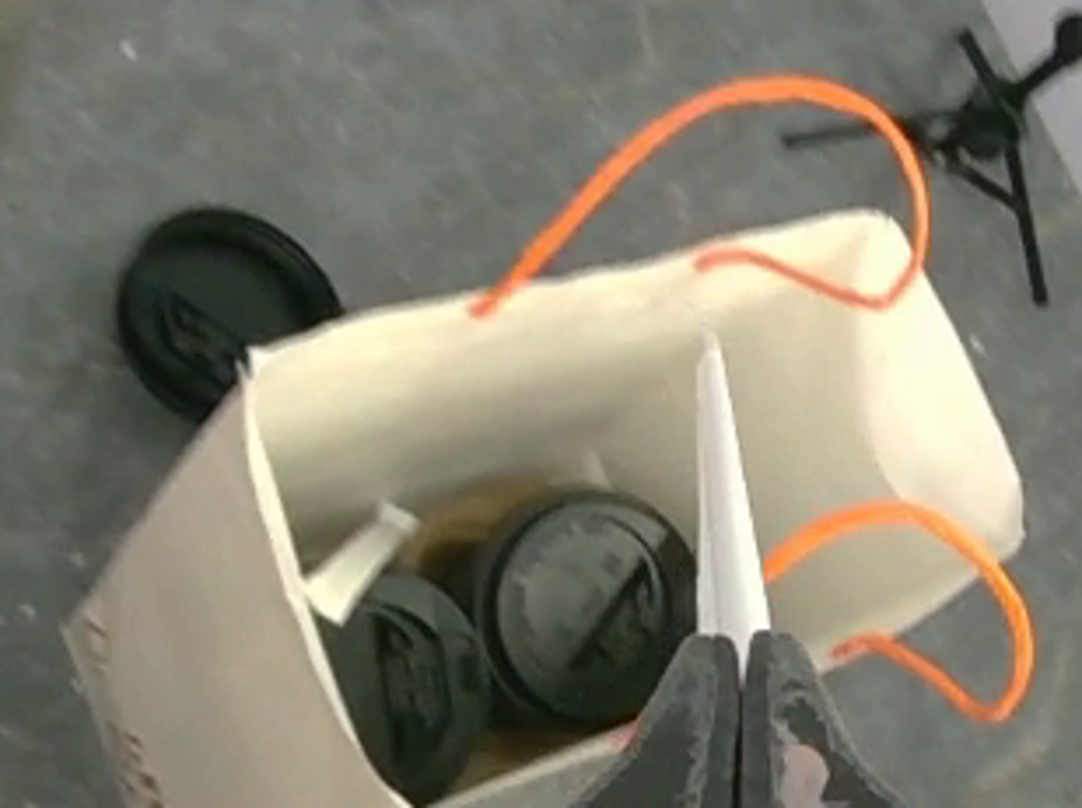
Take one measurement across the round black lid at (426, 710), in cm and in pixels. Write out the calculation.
Physical size ≈ 7.0 cm
Edge pixels: (378, 582), (453, 782)
Size in pixels = √((453 - 378)² + (782 - 582)²) = 214 px
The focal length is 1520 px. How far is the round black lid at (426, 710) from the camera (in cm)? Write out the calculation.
Depth = focal length · physical size / size in pixels = 1520 · 7.0 / 214 = 49.7 cm
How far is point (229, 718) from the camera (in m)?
0.41
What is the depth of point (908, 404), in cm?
48.3
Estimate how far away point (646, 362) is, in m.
0.52
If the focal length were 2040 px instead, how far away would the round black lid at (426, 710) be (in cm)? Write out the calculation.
Depth = focal length · physical size / size in pixels = 2040 · 7.0 / 214 = 66.7 cm
